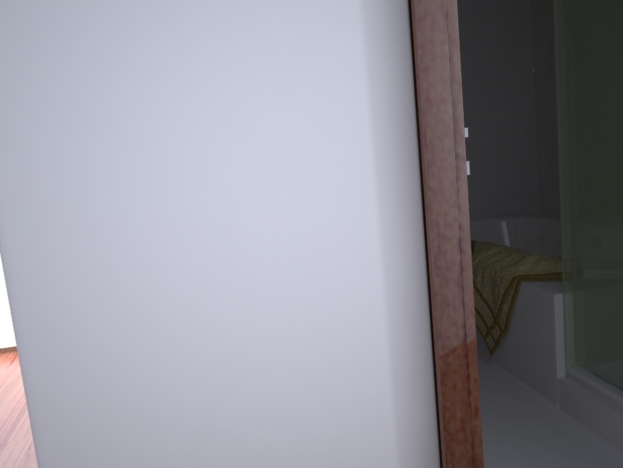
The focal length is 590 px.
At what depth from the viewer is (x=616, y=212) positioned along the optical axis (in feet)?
6.23

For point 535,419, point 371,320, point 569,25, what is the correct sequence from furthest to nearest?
point 535,419, point 569,25, point 371,320

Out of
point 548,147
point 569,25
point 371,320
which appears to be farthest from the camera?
point 548,147

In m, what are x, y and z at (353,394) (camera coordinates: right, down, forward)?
(0.08, 0.31, 1.14)

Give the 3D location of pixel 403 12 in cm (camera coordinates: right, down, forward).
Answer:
(17, -40, 106)

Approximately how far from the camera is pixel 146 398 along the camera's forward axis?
41.8 inches

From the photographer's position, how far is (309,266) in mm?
1088

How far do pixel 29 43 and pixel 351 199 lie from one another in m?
0.59

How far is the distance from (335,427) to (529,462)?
3.60 ft

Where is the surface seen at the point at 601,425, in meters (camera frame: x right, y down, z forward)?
(0.99, 0.66, 2.02)

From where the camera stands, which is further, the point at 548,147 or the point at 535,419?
the point at 548,147

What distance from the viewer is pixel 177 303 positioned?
3.45 feet

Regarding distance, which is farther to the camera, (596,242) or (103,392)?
(596,242)

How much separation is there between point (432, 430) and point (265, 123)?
686 mm

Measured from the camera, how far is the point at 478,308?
273 cm

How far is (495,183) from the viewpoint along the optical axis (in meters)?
4.01

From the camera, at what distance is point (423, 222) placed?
1.22 meters

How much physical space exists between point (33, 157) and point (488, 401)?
2.00 metres

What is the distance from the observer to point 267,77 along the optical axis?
1028 millimetres

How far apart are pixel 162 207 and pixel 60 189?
0.55 ft

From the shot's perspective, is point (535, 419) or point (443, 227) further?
point (535, 419)

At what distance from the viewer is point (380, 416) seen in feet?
3.80

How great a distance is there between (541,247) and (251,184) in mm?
3087
